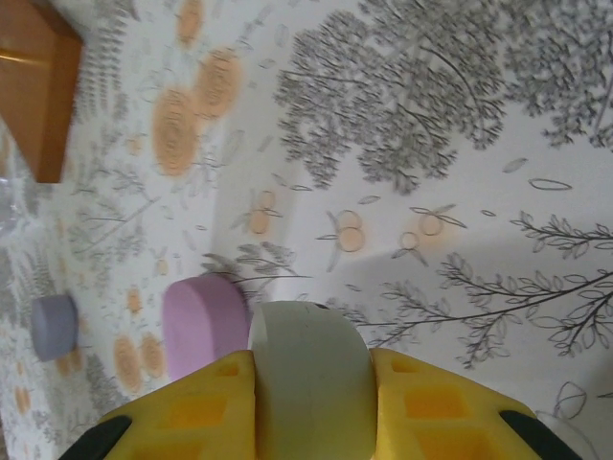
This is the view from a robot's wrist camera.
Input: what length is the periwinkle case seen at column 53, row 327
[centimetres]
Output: Looks like 6 centimetres.
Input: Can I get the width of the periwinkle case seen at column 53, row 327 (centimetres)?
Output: It's about 4 centimetres across.
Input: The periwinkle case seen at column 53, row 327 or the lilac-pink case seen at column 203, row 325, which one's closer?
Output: The lilac-pink case is nearer.
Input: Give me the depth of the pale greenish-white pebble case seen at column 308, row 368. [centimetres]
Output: Close to 8 centimetres.
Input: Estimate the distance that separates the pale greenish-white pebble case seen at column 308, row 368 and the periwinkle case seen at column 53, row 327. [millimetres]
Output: I'd say 314 millimetres.
